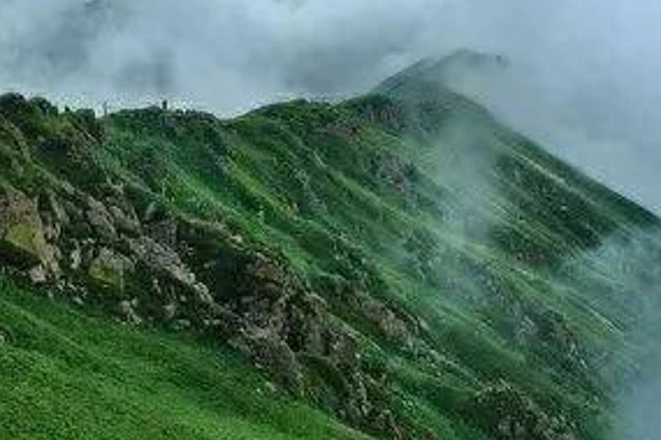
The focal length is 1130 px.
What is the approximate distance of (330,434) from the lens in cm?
7062

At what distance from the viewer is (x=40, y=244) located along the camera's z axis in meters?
68.3

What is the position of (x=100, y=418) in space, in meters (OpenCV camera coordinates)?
(-9.99, 8.62, 48.88)

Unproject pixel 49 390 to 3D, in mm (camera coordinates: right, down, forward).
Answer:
(-12369, 7541, 49277)

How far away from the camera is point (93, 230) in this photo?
75619 millimetres

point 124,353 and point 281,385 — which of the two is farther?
point 281,385

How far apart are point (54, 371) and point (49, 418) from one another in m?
6.68

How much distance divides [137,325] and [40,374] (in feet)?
63.3

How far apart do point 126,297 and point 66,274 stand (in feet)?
14.8

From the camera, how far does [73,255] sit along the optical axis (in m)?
71.3

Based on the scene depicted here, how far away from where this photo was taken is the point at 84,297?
68819 mm

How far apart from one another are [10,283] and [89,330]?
207 inches

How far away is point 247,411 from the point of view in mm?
66250

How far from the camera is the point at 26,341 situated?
5569 cm

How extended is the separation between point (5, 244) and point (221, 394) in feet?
51.0

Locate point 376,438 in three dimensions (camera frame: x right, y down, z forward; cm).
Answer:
(308, 1529, 8125)

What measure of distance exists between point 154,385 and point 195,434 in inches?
335

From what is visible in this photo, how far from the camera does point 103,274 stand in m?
71.7

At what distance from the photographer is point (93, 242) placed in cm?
7413
